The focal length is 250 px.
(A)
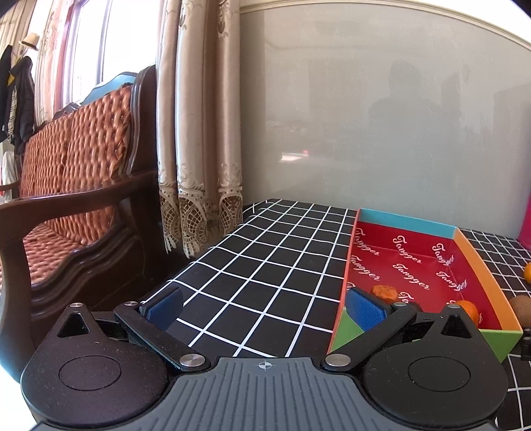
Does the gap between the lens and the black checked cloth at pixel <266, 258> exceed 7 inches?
Yes.
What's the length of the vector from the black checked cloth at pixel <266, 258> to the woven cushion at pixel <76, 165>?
31.4 inches.
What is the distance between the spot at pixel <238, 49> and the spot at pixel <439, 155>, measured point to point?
20.6 inches.
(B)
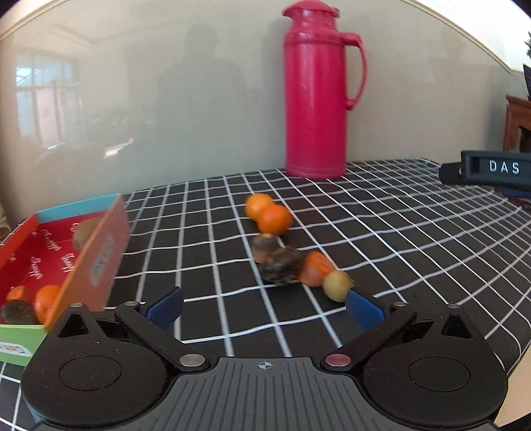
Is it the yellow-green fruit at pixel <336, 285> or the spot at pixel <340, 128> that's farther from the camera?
The spot at pixel <340, 128>.
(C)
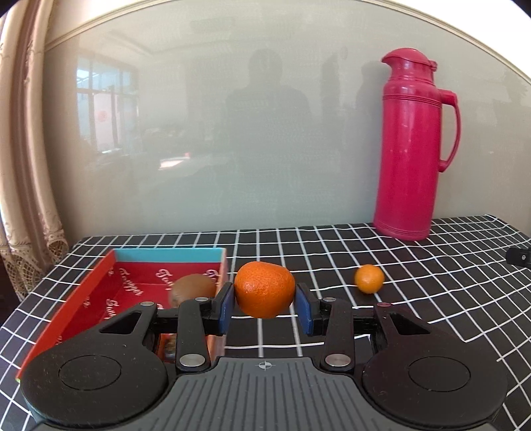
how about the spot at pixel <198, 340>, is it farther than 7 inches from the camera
No.
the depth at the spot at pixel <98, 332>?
2.5 inches.
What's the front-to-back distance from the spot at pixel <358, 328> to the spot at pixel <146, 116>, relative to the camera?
13.4 inches.
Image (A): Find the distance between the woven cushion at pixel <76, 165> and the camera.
26.3 inches.
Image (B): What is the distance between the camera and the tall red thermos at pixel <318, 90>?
15.6 inches.
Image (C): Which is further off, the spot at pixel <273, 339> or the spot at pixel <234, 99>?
The spot at pixel <234, 99>.
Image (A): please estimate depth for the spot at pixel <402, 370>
2.0 inches.
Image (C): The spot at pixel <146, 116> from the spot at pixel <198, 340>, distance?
19.8 inches.
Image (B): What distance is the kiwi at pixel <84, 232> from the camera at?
9.2 inches.
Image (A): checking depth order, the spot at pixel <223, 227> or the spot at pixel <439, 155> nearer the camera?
The spot at pixel <439, 155>.
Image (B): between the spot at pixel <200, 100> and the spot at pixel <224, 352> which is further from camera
The spot at pixel <200, 100>.
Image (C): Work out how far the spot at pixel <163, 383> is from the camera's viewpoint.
1.9 inches.
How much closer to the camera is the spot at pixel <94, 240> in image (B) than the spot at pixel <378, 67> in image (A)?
9.2 inches.
